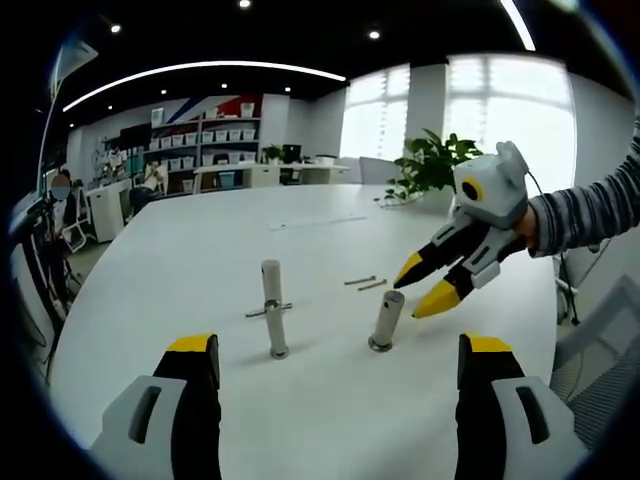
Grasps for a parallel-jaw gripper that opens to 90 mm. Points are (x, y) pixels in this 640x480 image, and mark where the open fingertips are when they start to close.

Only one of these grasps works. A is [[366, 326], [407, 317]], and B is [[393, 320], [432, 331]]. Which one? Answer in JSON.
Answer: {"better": "A", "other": "finger_hits_object"}

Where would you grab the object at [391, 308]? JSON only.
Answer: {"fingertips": [[366, 315], [406, 327]]}

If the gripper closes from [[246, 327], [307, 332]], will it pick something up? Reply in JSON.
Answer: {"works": true}

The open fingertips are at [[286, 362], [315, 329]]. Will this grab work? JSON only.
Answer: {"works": false, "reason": "misses"}

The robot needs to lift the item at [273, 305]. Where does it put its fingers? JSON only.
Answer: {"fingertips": [[255, 331], [295, 328]]}

